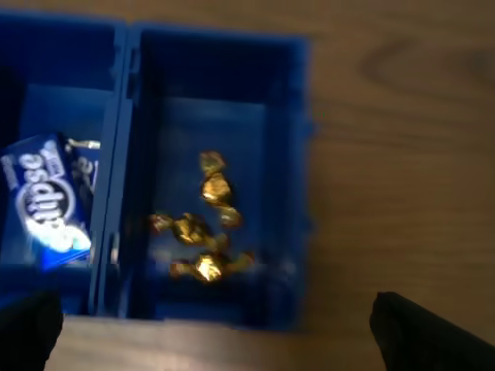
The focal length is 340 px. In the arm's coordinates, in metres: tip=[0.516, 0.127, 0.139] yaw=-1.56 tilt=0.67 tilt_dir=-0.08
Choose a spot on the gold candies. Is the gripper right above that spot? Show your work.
Gold candies: pixel (200, 232)
Where the gripper would land: (207, 265)
Offset right in the image ~ -0.006 m
Offset up in the image ~ 0.023 m
Image right, in the arm's axes = (cos(yaw), sin(yaw)) = (cos(-1.56), sin(-1.56)) = (0.011, -1.000)
Image up, in the arm's axes = (-sin(yaw), cos(yaw)) = (1.000, 0.011)
Move = offset right * image right + offset up * image up = -0.006 * (0.011, -1.000) + 0.023 * (1.000, 0.011) = (0.023, 0.006) m
New position = tip + move = (0.516, 0.127) + (0.023, 0.006) = (0.539, 0.133) m
Distance to move = sqrt(0.023**2 + 0.006**2) = 0.024 m
Lined up (within 0.02 m)? 0.024 >= 0.02, so no
